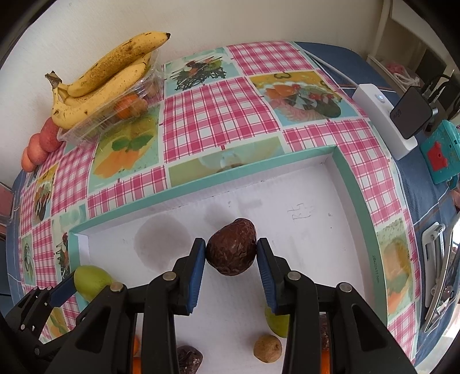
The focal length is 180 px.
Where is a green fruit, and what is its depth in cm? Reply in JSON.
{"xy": [90, 278], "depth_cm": 11.6}
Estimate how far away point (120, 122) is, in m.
0.213
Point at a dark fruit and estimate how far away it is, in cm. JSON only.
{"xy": [230, 249], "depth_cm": 11.1}
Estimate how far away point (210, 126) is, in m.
0.180
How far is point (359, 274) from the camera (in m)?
0.121
